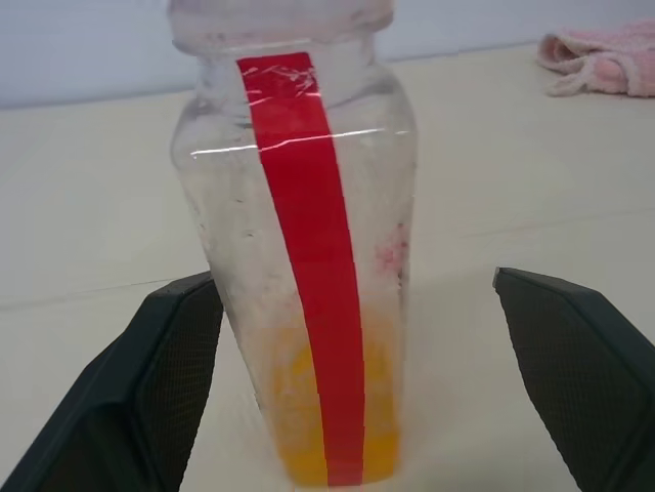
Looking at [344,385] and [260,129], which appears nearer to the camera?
[260,129]

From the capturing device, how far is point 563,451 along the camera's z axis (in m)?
0.075

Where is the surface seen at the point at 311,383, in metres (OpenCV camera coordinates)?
(-0.004, 0.031, 0.093)

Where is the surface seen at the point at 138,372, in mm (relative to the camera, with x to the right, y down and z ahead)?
(-28, 18, 59)

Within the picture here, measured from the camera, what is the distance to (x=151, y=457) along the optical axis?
2.37 inches

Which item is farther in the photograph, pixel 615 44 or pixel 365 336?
pixel 615 44

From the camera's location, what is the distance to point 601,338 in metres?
0.065

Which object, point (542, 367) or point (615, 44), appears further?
point (615, 44)

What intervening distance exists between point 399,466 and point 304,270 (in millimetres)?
98

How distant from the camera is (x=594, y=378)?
6.6 cm

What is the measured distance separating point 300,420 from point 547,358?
0.061 m

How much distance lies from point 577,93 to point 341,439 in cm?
41.8

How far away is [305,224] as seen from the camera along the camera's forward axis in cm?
7.0

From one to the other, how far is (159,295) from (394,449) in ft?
0.299

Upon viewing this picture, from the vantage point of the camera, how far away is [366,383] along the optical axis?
97 mm

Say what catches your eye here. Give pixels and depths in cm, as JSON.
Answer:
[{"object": "orange drink", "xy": [308, 432], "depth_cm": 10.9}]

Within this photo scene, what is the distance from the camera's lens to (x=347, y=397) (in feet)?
0.322

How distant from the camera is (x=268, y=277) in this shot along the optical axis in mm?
76
